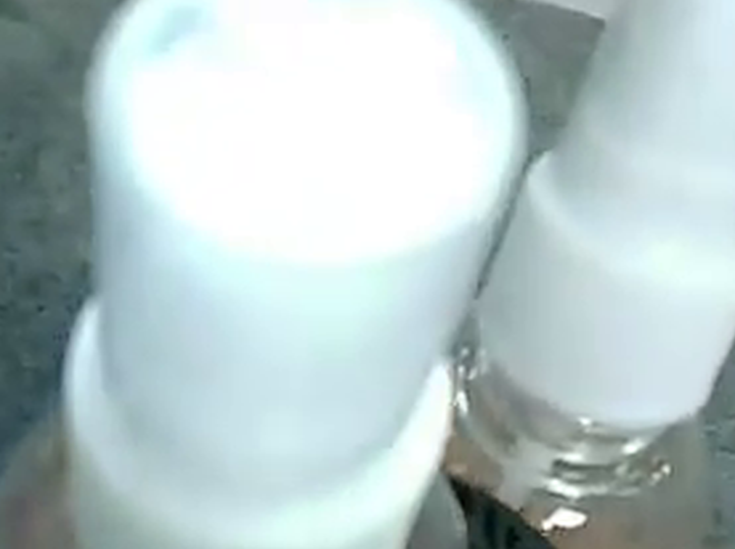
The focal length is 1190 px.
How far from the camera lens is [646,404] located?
0.105 meters

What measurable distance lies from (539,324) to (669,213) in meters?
0.017

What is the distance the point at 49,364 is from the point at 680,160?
0.155 metres

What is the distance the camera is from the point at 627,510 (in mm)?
128

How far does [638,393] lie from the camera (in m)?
0.104

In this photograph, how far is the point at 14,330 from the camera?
226 mm

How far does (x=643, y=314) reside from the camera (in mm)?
99

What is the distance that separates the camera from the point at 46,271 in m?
0.234

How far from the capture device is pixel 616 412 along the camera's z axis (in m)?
0.107

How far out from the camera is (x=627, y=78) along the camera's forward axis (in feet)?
0.311

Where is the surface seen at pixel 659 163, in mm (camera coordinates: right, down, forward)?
(22, -9, 95)

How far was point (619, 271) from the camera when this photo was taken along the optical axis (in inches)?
3.92

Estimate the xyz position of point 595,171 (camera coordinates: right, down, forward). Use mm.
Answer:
(18, -8, 100)

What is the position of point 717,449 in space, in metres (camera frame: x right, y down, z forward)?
(0.065, 0.033, 0.231)
